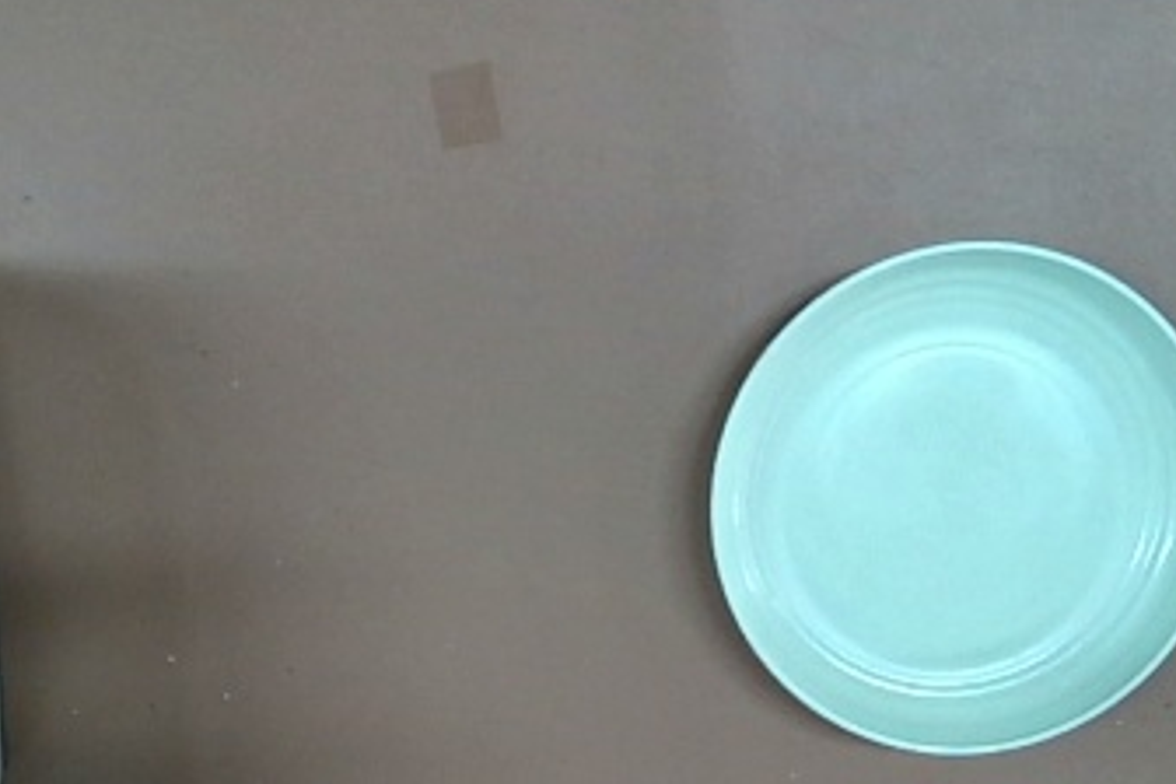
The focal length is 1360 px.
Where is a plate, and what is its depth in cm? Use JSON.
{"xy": [971, 481], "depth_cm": 53.4}
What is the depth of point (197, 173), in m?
0.53
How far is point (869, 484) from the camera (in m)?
0.53
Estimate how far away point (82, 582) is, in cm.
55.5
